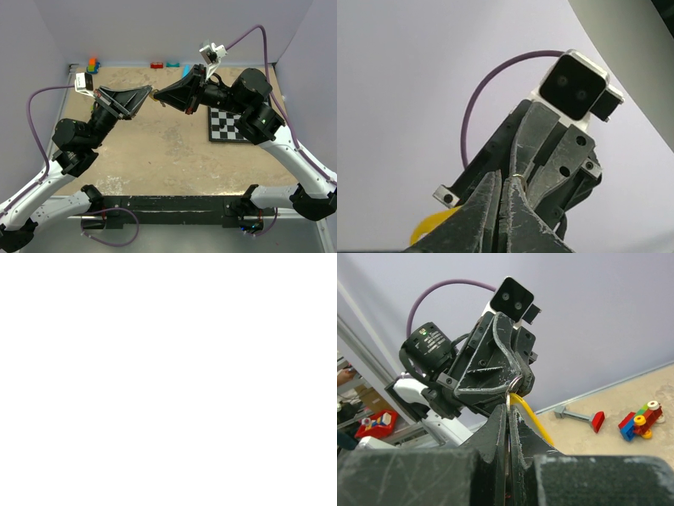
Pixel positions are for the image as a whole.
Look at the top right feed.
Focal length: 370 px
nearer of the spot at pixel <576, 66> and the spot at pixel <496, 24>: the spot at pixel <576, 66>
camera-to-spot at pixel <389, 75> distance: 81.0 cm
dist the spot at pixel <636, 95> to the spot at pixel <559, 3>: 163.2 cm
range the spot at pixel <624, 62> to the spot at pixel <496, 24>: 169.2 cm
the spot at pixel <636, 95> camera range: 232.8 cm
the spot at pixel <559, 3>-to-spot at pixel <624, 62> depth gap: 145.9 cm
